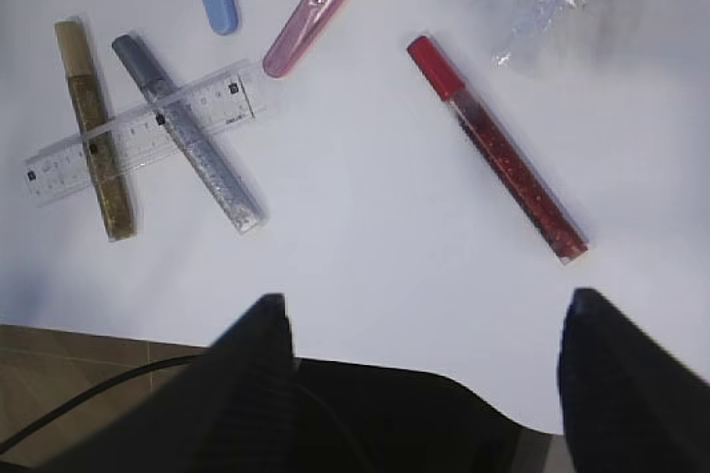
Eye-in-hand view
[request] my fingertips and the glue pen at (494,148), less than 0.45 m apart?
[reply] yes
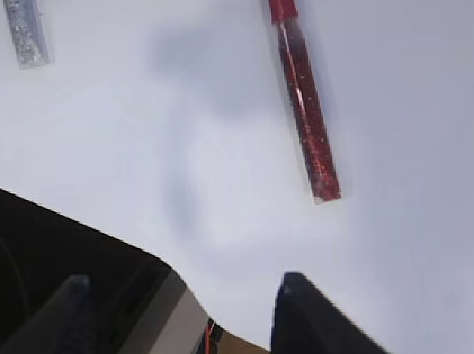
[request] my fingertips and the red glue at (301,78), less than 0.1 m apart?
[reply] no
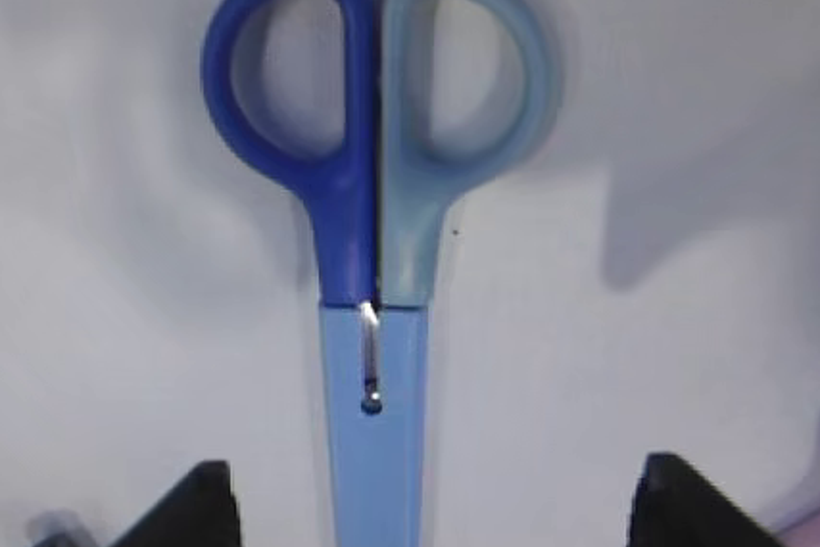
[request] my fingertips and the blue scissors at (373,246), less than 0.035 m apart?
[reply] no
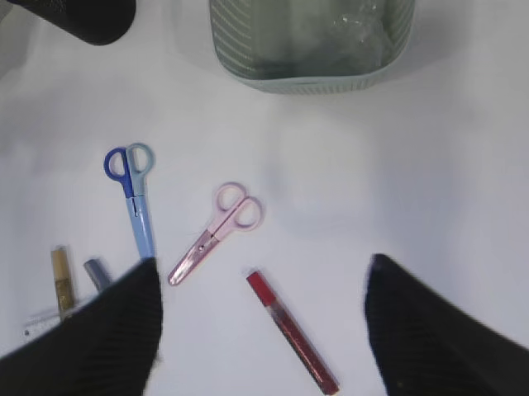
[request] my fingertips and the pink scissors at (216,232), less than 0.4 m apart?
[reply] yes
